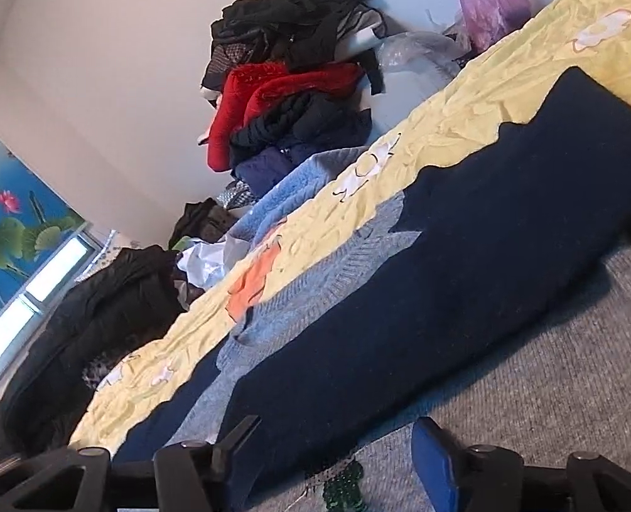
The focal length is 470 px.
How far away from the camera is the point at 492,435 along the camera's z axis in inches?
5.06

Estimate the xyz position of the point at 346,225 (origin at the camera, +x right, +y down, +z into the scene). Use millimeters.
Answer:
(27, -28, 423)

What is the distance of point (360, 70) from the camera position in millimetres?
1762

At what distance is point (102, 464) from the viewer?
0.079 m

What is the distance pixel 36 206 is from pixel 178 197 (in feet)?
3.118

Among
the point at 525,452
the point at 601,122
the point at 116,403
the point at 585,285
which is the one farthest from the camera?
the point at 116,403

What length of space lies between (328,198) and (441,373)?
419mm

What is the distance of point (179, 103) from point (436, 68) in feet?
5.173

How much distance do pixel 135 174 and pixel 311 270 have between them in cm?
290.3

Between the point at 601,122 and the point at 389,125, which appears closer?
the point at 601,122

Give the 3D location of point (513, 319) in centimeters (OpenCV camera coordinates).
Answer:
(6.8, 2.1, 15.1)

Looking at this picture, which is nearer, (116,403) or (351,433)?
(351,433)

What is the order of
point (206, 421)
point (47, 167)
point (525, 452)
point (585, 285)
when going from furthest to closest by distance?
point (47, 167) > point (206, 421) > point (585, 285) > point (525, 452)

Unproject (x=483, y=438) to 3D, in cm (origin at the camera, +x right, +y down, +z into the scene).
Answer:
(5.2, 5.6, 13.0)

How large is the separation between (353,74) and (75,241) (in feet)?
6.145

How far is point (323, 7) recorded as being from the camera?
1857 mm

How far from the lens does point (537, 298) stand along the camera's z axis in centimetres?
14.5

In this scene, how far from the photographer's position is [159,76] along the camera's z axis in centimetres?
249.9

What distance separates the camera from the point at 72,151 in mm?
2801

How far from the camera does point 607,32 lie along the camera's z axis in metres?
0.279

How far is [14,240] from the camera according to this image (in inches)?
89.36

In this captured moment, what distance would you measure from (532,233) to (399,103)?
159.5 centimetres

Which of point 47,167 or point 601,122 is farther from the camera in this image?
point 47,167
